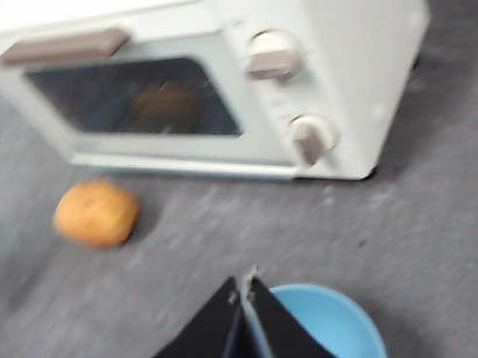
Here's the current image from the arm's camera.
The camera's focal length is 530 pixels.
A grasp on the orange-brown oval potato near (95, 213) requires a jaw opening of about 7.6 cm.
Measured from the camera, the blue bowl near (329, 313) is 34.4 cm away.
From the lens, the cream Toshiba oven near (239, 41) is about 35.1 cm away.
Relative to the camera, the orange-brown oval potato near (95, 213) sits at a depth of 48.8 cm.
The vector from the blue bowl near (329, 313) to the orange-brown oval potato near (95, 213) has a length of 24.6 cm.
